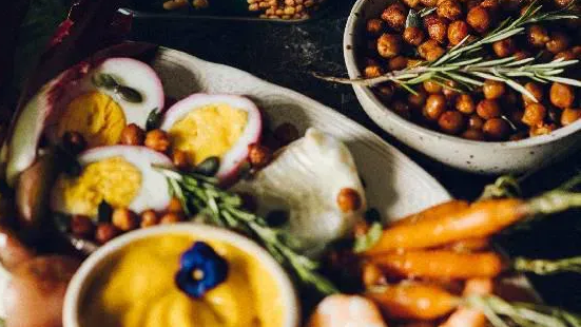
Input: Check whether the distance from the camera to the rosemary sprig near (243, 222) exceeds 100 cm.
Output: no
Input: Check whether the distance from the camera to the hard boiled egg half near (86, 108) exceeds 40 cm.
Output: yes
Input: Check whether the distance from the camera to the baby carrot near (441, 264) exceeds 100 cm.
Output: no
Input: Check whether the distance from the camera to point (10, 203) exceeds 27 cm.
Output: yes
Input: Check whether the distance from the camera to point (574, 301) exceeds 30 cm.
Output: yes
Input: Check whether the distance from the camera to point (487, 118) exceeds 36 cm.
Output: yes
